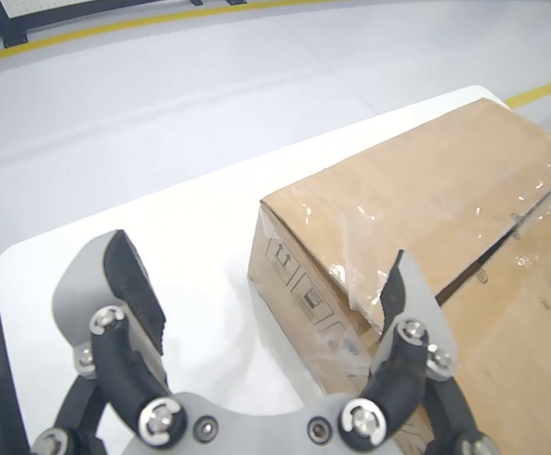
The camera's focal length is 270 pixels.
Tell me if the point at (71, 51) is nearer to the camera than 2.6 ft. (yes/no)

no

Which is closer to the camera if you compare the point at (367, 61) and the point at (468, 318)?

the point at (468, 318)

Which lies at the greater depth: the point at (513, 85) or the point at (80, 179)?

the point at (513, 85)

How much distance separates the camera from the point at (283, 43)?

about 5.9 ft

